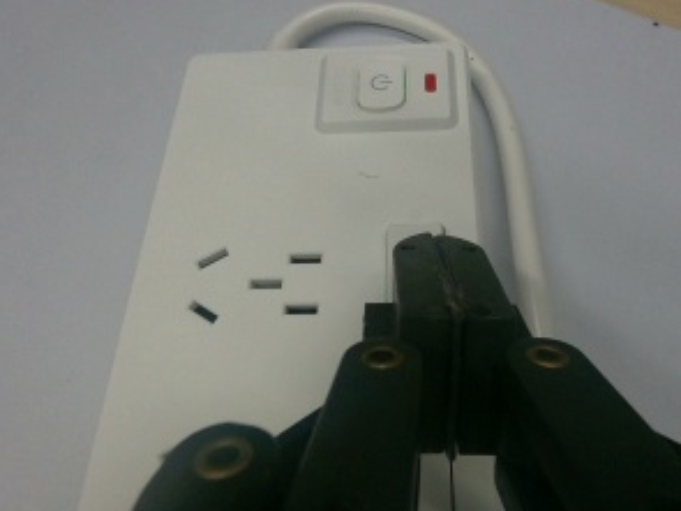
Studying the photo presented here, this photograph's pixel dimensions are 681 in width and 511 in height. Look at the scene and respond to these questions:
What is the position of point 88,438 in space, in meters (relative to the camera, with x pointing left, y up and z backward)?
(0.065, -0.048, -0.138)

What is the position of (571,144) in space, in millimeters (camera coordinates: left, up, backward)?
(-73, 35, -151)

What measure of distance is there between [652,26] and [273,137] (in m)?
0.140

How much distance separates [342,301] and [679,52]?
14.7 centimetres

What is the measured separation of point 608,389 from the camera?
6.1 cm

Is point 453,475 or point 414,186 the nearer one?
point 453,475

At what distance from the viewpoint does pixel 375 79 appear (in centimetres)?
14.1

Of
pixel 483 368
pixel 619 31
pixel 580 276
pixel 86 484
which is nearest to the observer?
pixel 483 368

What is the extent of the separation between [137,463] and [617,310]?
0.120 metres

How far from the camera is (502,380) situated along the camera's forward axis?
2.79 inches

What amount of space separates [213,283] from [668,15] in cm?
20.9

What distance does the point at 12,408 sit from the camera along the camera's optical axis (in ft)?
0.478

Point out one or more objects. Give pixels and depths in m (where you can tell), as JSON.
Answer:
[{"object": "red lamp", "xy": [430, 84], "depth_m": 0.137}, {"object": "small white plug", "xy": [400, 232]}, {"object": "rocker switch", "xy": [377, 86], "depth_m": 0.139}, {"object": "white cord", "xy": [511, 146]}, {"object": "white power strip", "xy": [282, 181], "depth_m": 0.133}]

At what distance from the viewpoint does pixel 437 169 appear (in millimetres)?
127

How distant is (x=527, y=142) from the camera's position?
0.506ft

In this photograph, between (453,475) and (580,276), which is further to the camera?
(580,276)

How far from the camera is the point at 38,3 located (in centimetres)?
22.4

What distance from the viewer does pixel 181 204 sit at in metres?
0.136
